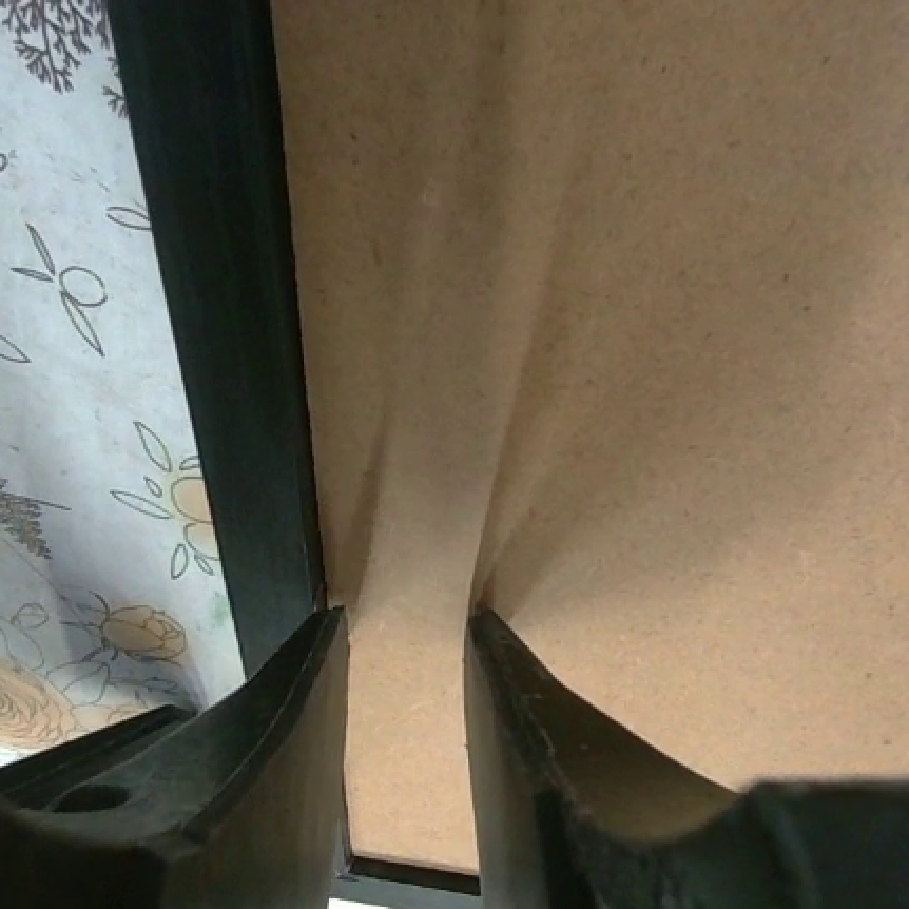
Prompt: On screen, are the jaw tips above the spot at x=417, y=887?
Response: yes

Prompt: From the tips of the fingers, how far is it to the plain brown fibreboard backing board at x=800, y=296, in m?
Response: around 0.078 metres

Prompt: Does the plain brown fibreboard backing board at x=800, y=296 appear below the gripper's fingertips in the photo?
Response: no

